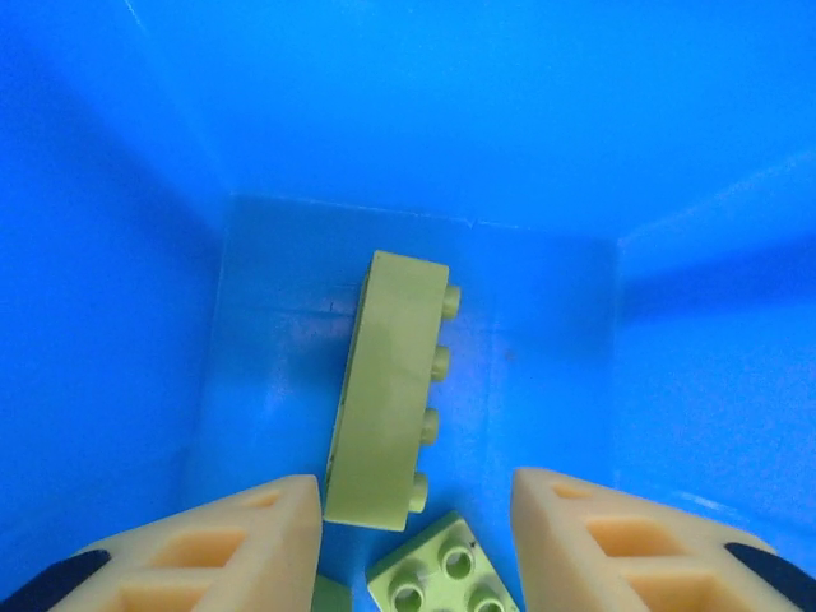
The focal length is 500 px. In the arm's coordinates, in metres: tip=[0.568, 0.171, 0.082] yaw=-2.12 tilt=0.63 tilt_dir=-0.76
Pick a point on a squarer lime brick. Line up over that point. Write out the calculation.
Squarer lime brick: at (440, 576)
Going straight down, the gripper lands at: (400, 475)
Offset right in the picture ≈ 0.013 m
Offset up in the picture ≈ -0.031 m
Picture right, in the arm's axes = (cos(yaw), sin(yaw)) = (cos(-2.12), sin(-2.12)) = (-0.522, -0.853)
Picture up, in the arm's axes = (-sin(yaw), cos(yaw)) = (0.853, -0.522)
Move = offset right × picture right + offset up × picture up = 0.013 × (-0.522, -0.853) + (-0.031) × (0.853, -0.522) = (-0.033, 0.005) m
Goal = tip + move = (0.568, 0.171) + (-0.033, 0.005) = (0.535, 0.176) m
Length of the move = √((-0.033)² + 0.005²) = 0.033 m
Lined up to begin with (within 0.02 m)? 0.033 ≥ 0.02, so no
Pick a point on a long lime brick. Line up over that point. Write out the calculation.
Long lime brick: at (383, 395)
Going straight down, the gripper lands at: (400, 475)
Offset right in the picture ≈ -0.004 m
Offset up in the picture ≈ 0.018 m
Picture right, in the arm's axes = (cos(yaw), sin(yaw)) = (cos(-2.12), sin(-2.12)) = (-0.522, -0.853)
Picture up, in the arm's axes = (-sin(yaw), cos(yaw)) = (0.853, -0.522)
Move = offset right × picture right + offset up × picture up = -0.004 × (-0.522, -0.853) + 0.018 × (0.853, -0.522) = (0.017, -0.006) m
Goal = tip + move = (0.568, 0.171) + (0.017, -0.006) = (0.585, 0.165) m
Length of the move = √(0.017² + (-0.006)²) = 0.018 m
Lined up to begin with (within 0.02 m)? 0.018 < 0.02, so yes
